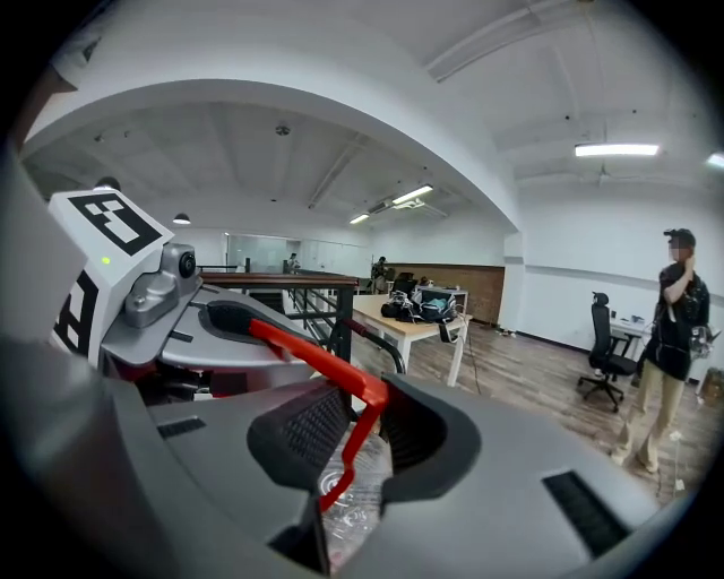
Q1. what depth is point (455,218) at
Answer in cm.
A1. 421.4 cm

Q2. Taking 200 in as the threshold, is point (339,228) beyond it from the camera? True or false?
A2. true

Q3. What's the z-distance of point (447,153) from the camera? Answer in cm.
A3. 128.2 cm

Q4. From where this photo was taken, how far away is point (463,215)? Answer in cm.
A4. 399.1 cm

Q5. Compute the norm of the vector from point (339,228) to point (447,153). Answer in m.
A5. 5.964 m

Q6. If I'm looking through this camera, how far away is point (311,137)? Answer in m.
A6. 2.639 m

